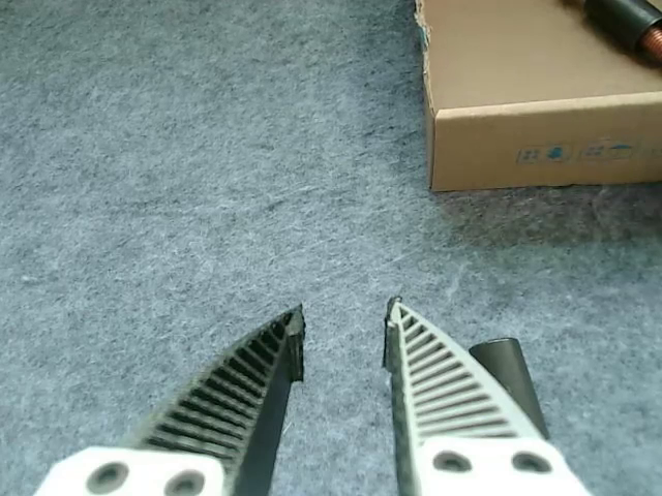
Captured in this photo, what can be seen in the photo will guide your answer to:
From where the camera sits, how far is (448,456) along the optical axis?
0.077 meters

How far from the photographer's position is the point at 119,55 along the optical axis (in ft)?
0.945

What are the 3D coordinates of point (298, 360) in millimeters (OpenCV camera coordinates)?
(-8, 29, 121)

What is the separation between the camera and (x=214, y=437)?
8.6cm

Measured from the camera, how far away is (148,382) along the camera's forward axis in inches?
7.68

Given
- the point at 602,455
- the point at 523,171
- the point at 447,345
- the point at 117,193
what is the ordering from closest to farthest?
the point at 447,345
the point at 602,455
the point at 523,171
the point at 117,193

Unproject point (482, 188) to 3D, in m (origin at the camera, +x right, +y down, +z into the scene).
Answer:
(0.066, -0.026, 0.202)

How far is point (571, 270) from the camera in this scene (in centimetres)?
18.3

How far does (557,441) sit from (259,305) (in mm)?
122

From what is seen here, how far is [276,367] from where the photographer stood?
0.108 metres

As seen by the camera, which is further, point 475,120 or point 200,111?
point 200,111

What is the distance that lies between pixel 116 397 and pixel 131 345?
2.2 centimetres

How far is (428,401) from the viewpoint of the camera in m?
0.092

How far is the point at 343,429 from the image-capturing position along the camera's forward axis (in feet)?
0.568

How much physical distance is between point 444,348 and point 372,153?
13.4 centimetres

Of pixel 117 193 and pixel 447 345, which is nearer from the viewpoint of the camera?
pixel 447 345

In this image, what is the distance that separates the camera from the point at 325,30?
0.265m

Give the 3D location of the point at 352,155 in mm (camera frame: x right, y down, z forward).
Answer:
(11, -45, 225)

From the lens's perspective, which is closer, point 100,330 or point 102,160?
point 100,330

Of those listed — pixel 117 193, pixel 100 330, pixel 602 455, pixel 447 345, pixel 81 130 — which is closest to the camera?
pixel 447 345

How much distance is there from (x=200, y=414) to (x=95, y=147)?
0.712ft

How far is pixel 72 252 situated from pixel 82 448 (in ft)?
0.307

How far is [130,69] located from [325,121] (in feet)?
0.432
